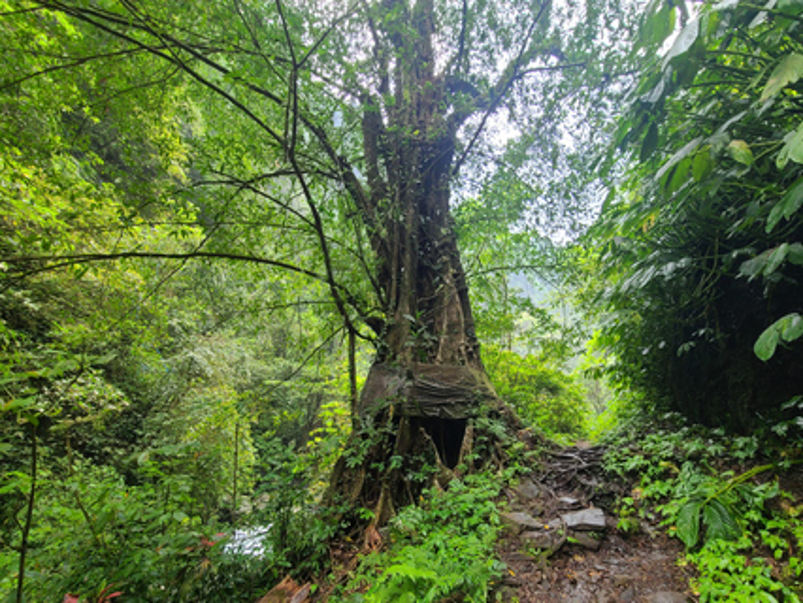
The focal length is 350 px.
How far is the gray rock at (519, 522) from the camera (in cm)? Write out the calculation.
Endpoints: (499, 514), (544, 528)
Real span ≈ 32.3 cm
Span in pixels = sqrt((544 - 499)^2 + (528 - 514)^2) = 47 px
Depth = focal length * real span / span in pixels = 350 * 32.3 / 47 = 240.5 cm
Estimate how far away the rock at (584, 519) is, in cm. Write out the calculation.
Endpoints: (561, 519), (606, 519)
Real span ≈ 29.7 cm
Span in pixels = 606 - 561 = 45 px
Depth = focal length * real span / span in pixels = 350 * 29.7 / 45 = 231.0 cm
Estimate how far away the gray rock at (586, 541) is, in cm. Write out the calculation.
Endpoints: (569, 535), (600, 541)
Real span ≈ 19.6 cm
Span in pixels = sqrt((600 - 569)^2 + (541 - 535)^2) = 32 px
Depth = focal length * real span / span in pixels = 350 * 19.6 / 32 = 214.4 cm
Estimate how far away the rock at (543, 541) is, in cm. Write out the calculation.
Endpoints: (519, 538), (567, 540)
Real span ≈ 29.8 cm
Span in pixels = sqrt((567 - 519)^2 + (540 - 538)^2) = 48 px
Depth = focal length * real span / span in pixels = 350 * 29.8 / 48 = 217.3 cm
